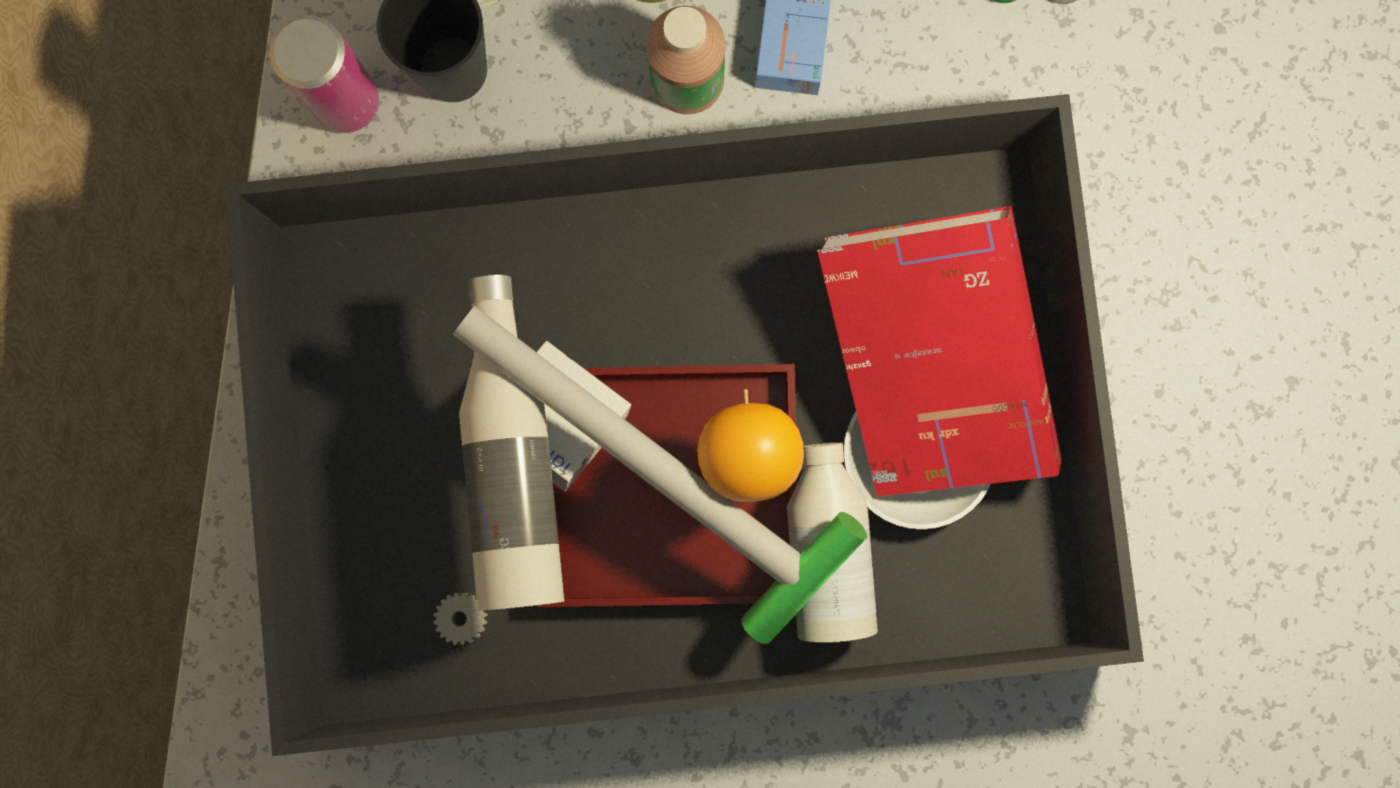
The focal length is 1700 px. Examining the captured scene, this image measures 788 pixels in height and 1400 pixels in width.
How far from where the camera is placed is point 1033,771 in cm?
127.2

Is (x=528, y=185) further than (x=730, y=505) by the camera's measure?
Yes

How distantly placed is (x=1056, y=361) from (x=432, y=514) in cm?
49.0

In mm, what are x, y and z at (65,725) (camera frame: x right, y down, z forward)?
(-601, 314, 1606)

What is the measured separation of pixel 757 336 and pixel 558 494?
194mm

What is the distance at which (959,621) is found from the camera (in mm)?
1280

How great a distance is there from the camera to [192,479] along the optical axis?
6.264ft

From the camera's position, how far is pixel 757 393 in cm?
129.5

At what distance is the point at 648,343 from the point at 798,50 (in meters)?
0.250

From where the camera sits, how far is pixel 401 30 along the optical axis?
1262 millimetres

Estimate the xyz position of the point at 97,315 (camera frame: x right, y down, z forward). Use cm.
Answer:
(-55.9, -7.3, 157.2)

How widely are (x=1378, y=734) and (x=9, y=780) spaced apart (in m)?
1.139

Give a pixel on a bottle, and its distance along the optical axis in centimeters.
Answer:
[853, 580], 121.0 centimeters

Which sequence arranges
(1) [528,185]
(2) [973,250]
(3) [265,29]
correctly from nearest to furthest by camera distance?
(2) [973,250] → (1) [528,185] → (3) [265,29]

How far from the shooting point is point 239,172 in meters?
1.958

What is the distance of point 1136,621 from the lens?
1.164 m

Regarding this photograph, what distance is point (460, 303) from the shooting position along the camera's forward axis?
1.306 meters
